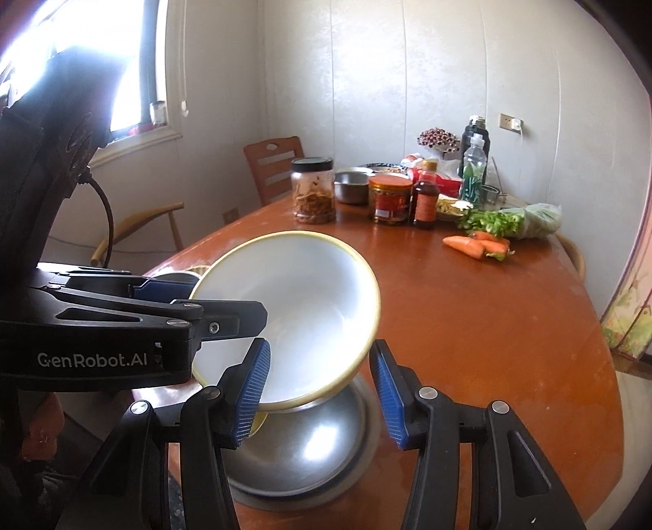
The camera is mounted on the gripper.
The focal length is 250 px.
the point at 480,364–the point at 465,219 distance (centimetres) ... 37.9
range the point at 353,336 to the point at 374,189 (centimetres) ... 45.5
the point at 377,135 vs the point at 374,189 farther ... point at 377,135
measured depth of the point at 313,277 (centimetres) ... 16.7
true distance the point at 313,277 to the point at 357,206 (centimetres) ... 51.7
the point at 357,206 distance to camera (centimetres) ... 63.9
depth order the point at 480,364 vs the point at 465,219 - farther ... point at 465,219
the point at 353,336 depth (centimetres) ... 13.6
